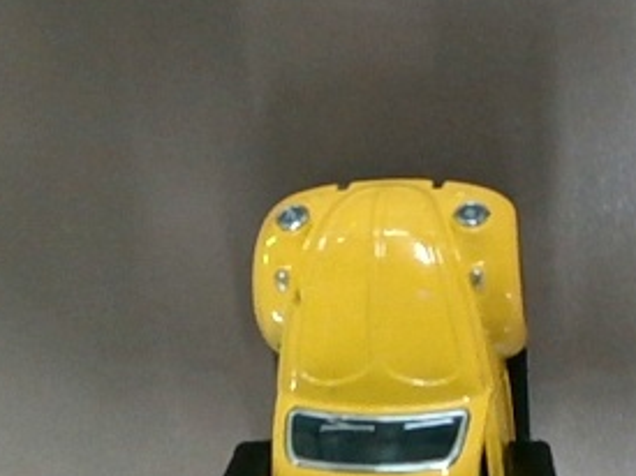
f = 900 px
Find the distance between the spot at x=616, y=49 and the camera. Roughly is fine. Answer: 6 inches
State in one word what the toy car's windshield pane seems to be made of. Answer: Plastic
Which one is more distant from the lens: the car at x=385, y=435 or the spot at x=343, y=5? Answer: the spot at x=343, y=5
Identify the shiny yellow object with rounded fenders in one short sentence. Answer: It is a toy car that looks like a Beetle.
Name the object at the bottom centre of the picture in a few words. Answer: A yellow toy car
